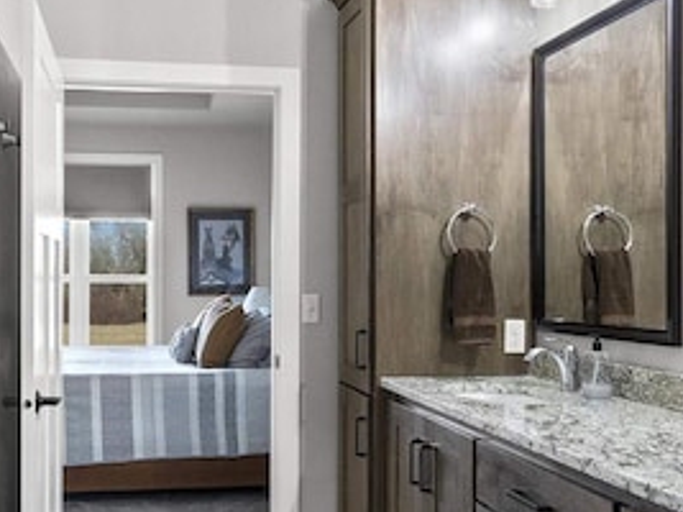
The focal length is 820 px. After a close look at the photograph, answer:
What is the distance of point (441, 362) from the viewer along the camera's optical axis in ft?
9.63

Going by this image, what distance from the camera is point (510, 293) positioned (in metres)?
2.99

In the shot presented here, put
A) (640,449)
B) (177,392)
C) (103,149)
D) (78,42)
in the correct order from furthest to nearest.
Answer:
(103,149) → (177,392) → (78,42) → (640,449)

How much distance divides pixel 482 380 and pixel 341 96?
1.24m

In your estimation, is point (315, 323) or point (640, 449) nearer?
point (640, 449)

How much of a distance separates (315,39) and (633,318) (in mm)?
1651

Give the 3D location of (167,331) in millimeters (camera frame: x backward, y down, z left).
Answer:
(-6737, 631, 1463)

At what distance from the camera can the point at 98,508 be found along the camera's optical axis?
4051mm

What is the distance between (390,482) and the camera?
112 inches

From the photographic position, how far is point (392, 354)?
2890mm

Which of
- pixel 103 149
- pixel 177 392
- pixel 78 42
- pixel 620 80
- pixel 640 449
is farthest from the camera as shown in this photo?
pixel 103 149

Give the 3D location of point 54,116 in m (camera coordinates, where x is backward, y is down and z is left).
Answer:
(-2.68, -0.47, 0.97)

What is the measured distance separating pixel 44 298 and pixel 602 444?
158 cm

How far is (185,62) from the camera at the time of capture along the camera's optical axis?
3227 mm

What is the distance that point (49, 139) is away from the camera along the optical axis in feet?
8.24

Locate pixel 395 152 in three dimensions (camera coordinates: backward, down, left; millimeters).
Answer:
(-2894, -355, -172)

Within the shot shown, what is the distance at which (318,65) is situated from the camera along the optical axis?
336cm

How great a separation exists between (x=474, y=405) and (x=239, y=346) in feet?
8.02

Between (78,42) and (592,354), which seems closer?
(592,354)

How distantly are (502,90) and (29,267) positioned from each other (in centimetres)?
177

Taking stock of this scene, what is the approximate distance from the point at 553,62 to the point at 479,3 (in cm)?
34

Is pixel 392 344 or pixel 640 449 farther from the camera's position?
pixel 392 344

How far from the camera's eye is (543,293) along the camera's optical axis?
9.66 feet
